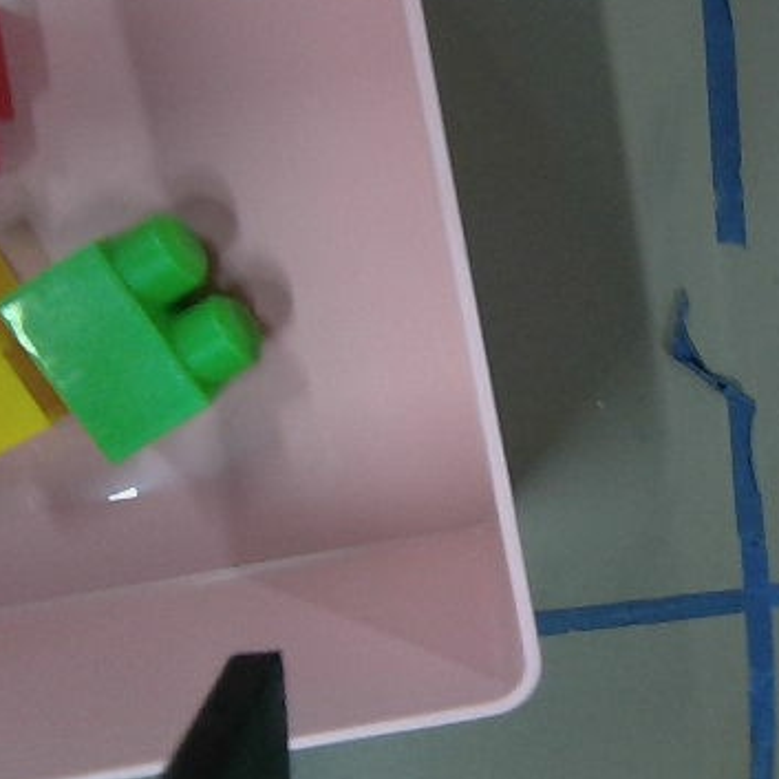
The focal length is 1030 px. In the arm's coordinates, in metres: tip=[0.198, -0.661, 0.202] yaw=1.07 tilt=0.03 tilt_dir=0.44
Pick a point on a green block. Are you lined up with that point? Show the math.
Green block: at (137, 356)
Where the gripper would land: (536, 390)
Offset right in the image ~ -0.126 m
Offset up in the image ~ 0.022 m
Image right, in the arm's axes = (cos(yaw), sin(yaw)) = (cos(1.07), sin(1.07)) = (0.480, 0.877)
Image up, in the arm's axes = (-sin(yaw), cos(yaw)) = (-0.877, 0.480)
Move = offset right * image right + offset up * image up = -0.126 * (0.480, 0.877) + 0.022 * (-0.877, 0.480) = (-0.080, -0.100) m
Goal = tip + move = (0.198, -0.661) + (-0.080, -0.100) = (0.118, -0.761) m
Length of the move = sqrt((-0.080)**2 + (-0.100)**2) = 0.128 m
Lined up (within 0.02 m)? 0.128 >= 0.02, so no
